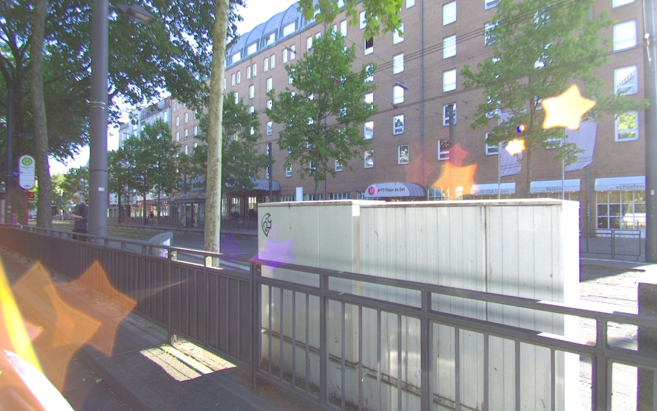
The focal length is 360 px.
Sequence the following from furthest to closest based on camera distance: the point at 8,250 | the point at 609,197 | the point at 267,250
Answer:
1. the point at 609,197
2. the point at 267,250
3. the point at 8,250

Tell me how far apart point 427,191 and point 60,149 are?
38113 millimetres

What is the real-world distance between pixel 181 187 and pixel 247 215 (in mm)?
8889

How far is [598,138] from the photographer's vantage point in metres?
23.1

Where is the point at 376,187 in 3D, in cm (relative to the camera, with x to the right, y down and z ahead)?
(415, -155, 3094)

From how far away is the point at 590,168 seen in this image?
76.4ft

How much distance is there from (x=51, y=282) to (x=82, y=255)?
6.42ft

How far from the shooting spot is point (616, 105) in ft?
37.6

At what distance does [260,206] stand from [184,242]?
19.5 meters

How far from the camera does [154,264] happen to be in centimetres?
940

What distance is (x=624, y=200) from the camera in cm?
2242

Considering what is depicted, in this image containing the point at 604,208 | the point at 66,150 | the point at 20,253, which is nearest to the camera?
the point at 20,253

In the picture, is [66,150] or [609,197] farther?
[66,150]

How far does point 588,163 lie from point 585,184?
17.2ft

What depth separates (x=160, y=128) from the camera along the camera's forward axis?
39.5m

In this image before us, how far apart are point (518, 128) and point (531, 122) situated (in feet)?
11.4

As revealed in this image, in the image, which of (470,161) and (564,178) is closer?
(564,178)

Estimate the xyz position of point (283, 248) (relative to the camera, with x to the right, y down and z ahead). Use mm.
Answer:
(-2128, 1985, 16847)

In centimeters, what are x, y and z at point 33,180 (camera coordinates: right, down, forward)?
(-1213, -99, 1436)

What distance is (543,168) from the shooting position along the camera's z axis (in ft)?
81.8

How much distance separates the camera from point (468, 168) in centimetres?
2844

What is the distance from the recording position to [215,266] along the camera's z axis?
9590 mm

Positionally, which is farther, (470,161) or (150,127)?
(150,127)
